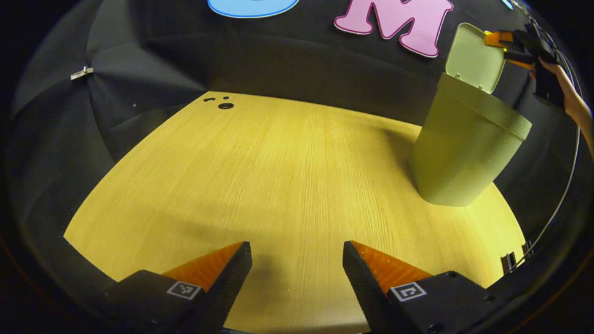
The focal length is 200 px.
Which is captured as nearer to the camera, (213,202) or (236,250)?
(236,250)

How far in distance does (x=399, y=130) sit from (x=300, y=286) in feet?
2.156

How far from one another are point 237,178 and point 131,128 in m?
0.592

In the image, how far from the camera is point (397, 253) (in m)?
0.258

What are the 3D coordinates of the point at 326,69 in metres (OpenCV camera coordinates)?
(0.095, -0.346, 0.541)

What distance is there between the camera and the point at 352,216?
0.318 meters

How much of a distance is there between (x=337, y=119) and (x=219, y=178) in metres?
0.450

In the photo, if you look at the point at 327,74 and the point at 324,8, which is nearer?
the point at 324,8

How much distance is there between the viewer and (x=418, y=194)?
377 mm

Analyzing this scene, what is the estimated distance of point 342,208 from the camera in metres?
0.331

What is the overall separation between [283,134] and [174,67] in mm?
517

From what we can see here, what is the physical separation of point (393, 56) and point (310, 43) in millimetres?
262

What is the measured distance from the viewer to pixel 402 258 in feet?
0.816

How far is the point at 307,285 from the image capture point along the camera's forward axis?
0.693 feet

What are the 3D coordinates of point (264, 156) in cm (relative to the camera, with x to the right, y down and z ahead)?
(-7.1, -2.5, 41.9)

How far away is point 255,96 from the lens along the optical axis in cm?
71.4

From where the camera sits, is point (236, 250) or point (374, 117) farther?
point (374, 117)

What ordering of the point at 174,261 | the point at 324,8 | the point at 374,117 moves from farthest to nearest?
the point at 374,117 > the point at 324,8 > the point at 174,261

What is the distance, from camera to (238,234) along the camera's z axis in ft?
0.861

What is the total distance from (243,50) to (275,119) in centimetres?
28.3

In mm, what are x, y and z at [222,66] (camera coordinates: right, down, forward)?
(-256, -386, 557)

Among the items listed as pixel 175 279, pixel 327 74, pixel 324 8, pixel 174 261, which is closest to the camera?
pixel 175 279

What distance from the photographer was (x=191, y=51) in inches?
19.44
